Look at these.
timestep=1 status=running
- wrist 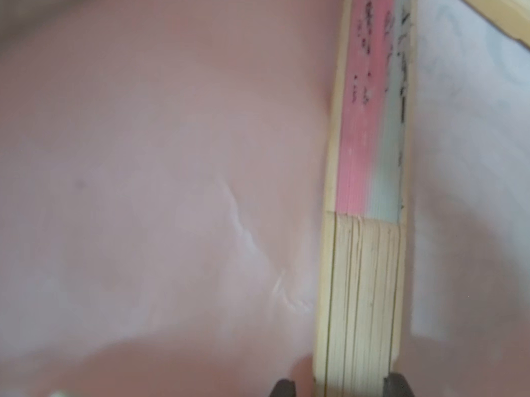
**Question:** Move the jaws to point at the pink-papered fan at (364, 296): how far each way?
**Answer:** Needs 1.4 centimeters right and 1.9 centimeters up to point at the pink-papered fan at (364, 296).

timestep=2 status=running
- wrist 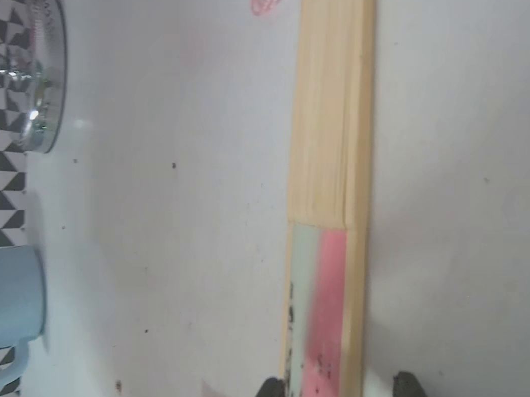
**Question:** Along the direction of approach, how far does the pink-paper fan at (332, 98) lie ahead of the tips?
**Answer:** Something like 4.4 centimeters.

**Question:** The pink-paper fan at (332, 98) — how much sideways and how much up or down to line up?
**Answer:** 0.5 centimeters right and 6.7 centimeters up should do it.

